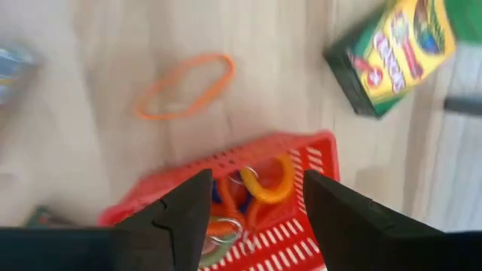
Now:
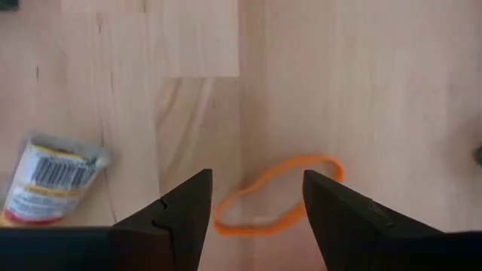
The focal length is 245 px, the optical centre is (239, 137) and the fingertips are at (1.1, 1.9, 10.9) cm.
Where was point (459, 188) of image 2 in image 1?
[312, 77]
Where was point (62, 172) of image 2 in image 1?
out of view
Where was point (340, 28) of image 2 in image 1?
out of view
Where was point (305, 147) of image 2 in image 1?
[205, 47]
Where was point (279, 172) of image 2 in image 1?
[186, 68]
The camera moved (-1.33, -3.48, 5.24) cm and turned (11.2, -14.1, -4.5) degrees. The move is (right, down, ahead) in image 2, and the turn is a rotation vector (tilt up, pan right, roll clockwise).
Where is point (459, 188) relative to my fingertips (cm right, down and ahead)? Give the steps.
Same point in image 1: (312, 77)
Lens distortion: small
With the camera's turn undone = (312, 77) rotated by (-11.2, 14.1, 4.5) degrees = (384, 131)
Parallax in x = 384 - 459 = -75 px
Pixels from centre = 384 - 239 = 145 px
Depth = (focal length * move right - pixels from centre * move ahead) / parallax = (245 * (-1.33) - 145 * 5.24) / (-75) = (-325.85 - 759.8) / (-75) = -1085.65 / (-75) = 14.5 cm
Right of the camera: about 13.2 cm
Down from the camera: about 3.1 cm
Offset = (right, down, depth) - fingertips = (13.2, 3.1, 14.5) - (1.1, 1.9, 10.9) = (12.1, 1.2, 3.6) cm
Between the fingers? no
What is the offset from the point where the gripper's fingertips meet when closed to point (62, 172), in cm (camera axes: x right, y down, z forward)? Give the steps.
Same point in image 1: out of view, so can't triangulate
Depth by eye: about 10.7 cm
Right of the camera = (x - centre x) * depth / focal length = (62 - 239) * 10.7 / 245 = -7.7 cm
Down from the camera = (y - centre y) * depth / focal length = (172 - 137) * 10.7 / 245 = 1.5 cm
Offset = (right, down, depth) - fingertips = (-7.7, 1.5, 10.7) - (1.1, 1.9, 10.9) = (-8.8, -0.4, -0.2) cm
Between the fingers? no
